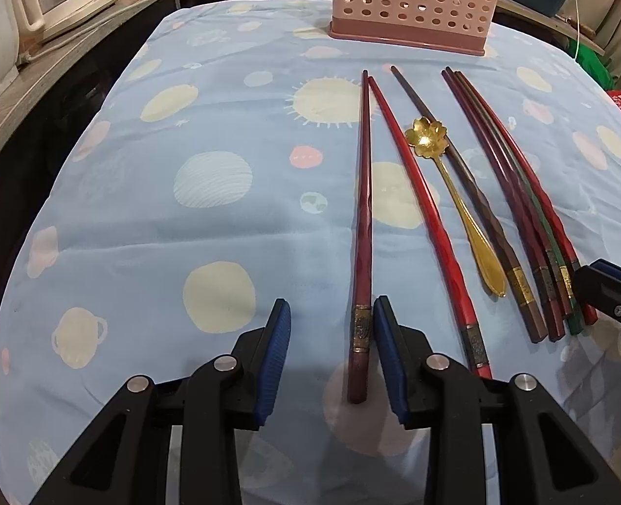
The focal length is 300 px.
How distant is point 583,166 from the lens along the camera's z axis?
16.6cm

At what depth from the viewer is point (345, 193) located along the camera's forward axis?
157 millimetres

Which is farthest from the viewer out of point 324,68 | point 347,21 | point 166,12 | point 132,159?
point 166,12

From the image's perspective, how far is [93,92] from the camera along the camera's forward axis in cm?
37.2

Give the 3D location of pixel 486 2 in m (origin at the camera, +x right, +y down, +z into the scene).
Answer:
(0.184, -0.262, 0.192)

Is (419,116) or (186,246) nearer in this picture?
(186,246)

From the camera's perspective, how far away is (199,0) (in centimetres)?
50.7

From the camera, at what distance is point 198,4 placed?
1.700 feet

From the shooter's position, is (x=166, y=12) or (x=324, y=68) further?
(x=166, y=12)

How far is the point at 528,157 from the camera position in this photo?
0.168 meters

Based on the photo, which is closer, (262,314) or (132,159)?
(262,314)

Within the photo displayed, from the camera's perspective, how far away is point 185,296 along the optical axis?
0.131 m

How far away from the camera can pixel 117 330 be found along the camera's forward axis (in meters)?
0.123

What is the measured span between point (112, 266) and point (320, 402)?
126 millimetres

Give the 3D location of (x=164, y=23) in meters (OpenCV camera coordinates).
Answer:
(-0.228, -0.332, 0.312)

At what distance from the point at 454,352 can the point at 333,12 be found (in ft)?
1.059

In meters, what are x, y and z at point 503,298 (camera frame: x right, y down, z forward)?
(0.093, 0.025, 0.124)

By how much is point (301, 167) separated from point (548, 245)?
0.152m

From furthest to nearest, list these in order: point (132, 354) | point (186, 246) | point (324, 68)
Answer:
1. point (324, 68)
2. point (186, 246)
3. point (132, 354)

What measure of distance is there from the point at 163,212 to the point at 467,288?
0.165m

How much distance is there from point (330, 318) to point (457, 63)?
28.1 cm

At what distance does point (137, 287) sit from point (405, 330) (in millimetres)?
125

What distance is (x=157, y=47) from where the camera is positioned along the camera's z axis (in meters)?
0.282
